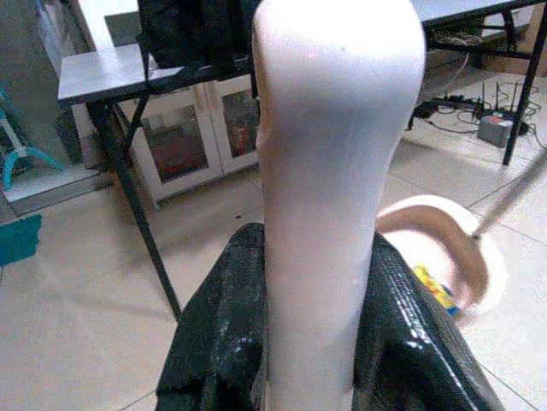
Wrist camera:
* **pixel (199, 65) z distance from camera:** 688 millimetres.
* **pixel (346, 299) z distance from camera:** 65 millimetres.
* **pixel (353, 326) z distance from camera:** 68 millimetres.
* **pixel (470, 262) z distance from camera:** 564 millimetres.
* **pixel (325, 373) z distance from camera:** 72 millimetres.
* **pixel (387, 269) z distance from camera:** 63 millimetres.
